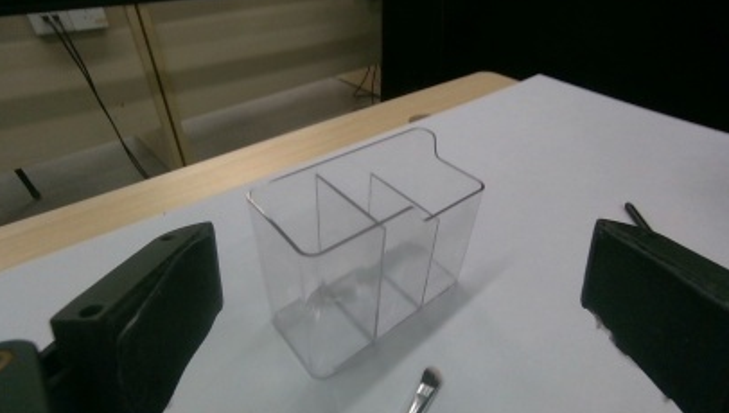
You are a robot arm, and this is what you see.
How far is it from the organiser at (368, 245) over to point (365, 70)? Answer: around 214.3cm
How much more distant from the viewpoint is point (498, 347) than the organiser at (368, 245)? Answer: around 6.1cm
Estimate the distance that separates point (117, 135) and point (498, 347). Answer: around 138.6cm
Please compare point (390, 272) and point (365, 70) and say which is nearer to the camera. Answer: point (390, 272)
